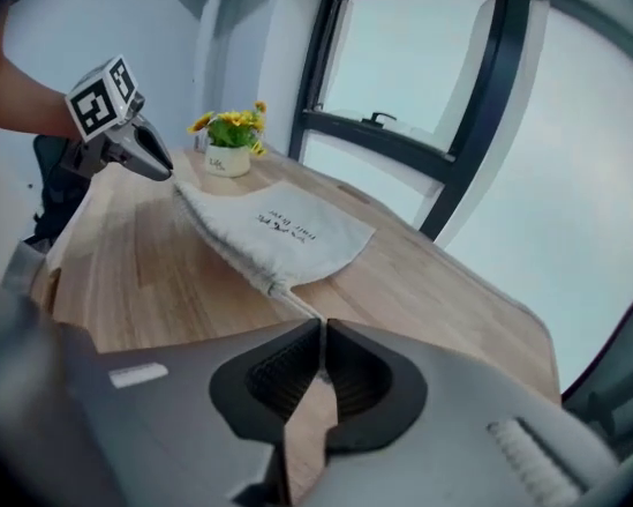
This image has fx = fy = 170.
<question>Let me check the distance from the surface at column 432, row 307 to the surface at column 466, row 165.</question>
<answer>approx. 50.1 centimeters</answer>
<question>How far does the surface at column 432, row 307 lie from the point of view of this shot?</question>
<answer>approx. 23.5 centimeters</answer>
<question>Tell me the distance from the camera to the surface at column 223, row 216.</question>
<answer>approx. 27.5 centimeters</answer>
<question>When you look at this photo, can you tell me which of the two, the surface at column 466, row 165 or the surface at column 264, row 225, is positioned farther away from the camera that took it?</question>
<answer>the surface at column 466, row 165</answer>
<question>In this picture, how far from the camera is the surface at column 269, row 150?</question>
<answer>approx. 67.0 centimeters</answer>
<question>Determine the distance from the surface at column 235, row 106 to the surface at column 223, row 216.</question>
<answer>approx. 105.8 centimeters</answer>
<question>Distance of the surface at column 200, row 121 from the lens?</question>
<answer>approx. 32.4 centimeters</answer>
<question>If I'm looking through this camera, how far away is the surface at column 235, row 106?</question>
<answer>approx. 81.3 centimeters</answer>
